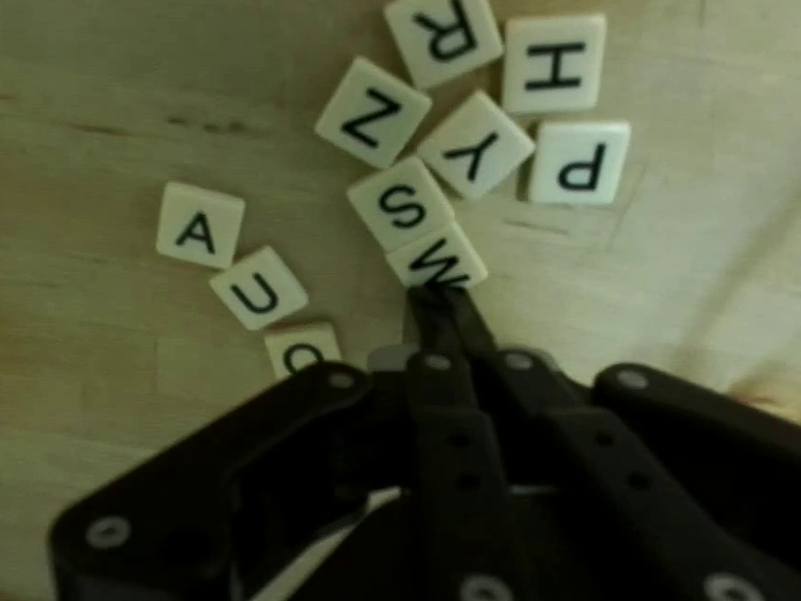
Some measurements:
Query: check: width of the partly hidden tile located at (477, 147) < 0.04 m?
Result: Yes.
